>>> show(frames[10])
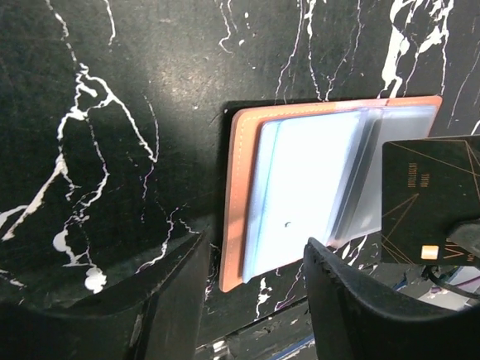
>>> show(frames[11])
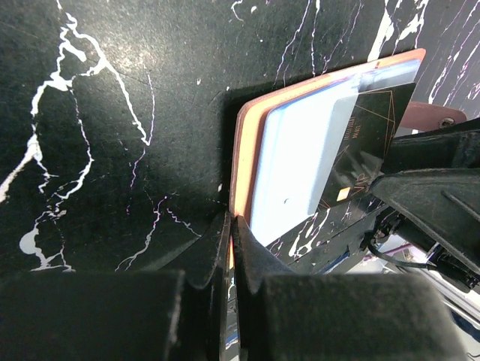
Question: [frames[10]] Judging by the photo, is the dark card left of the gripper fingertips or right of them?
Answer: right

